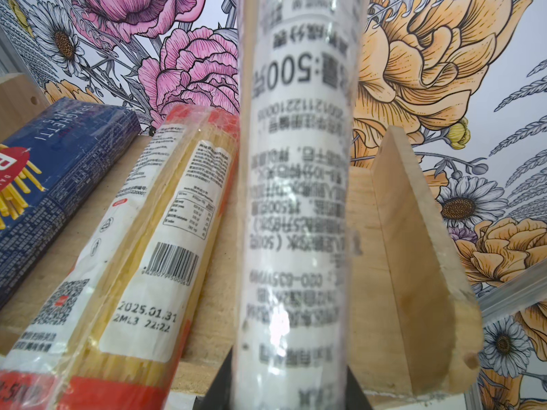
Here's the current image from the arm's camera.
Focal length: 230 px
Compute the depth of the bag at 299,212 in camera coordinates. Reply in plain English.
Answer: Maybe 5.4cm.
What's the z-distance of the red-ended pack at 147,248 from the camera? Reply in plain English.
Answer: 14.2cm.
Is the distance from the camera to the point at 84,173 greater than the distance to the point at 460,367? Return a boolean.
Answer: true
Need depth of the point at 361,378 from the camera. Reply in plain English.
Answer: Depth: 13.0cm.
